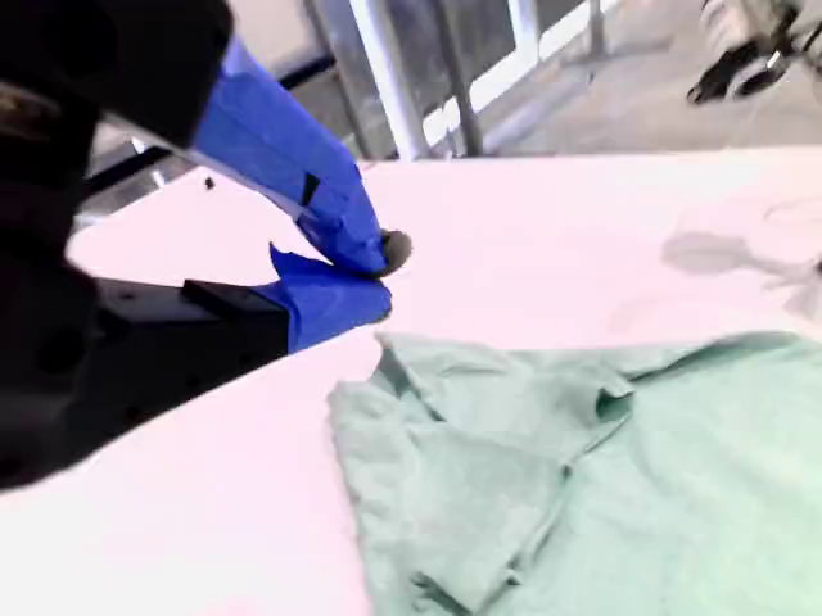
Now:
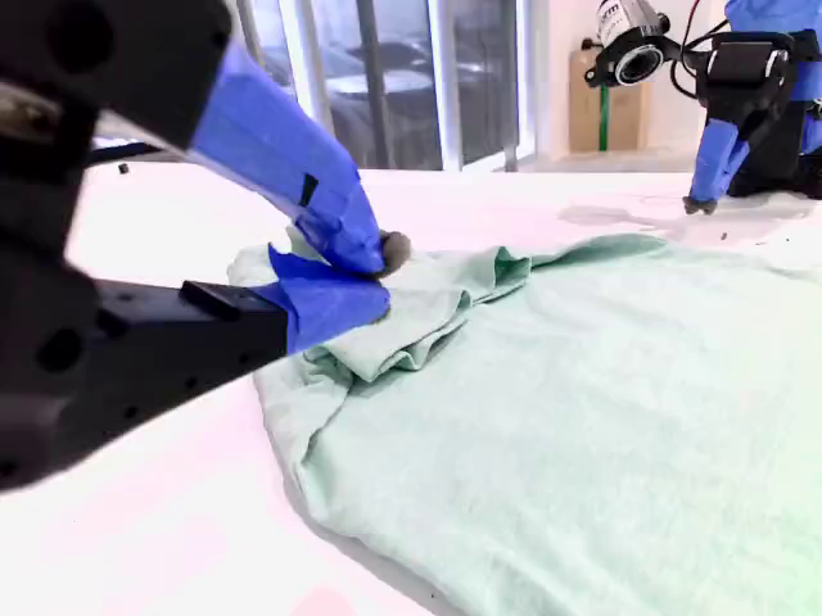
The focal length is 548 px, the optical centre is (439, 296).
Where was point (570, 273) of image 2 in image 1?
[683, 389]
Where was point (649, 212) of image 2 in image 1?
[776, 245]
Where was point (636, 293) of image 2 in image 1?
[765, 440]
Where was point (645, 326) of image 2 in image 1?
[779, 513]
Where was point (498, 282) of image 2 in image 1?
[601, 418]
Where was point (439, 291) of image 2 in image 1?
[537, 453]
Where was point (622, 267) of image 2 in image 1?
[745, 381]
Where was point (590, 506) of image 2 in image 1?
out of view
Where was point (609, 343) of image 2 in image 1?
[736, 546]
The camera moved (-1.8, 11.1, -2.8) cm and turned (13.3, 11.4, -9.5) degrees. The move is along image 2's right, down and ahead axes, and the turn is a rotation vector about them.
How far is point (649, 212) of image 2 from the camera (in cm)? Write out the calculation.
Same point in image 1: (776, 245)
Lens distortion: too large to triangulate
Depth by eye ≈ 31.0 cm
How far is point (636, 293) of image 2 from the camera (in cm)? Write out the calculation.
Same point in image 1: (765, 440)
Lens distortion: too large to triangulate
Depth by eye ≈ 21.1 cm
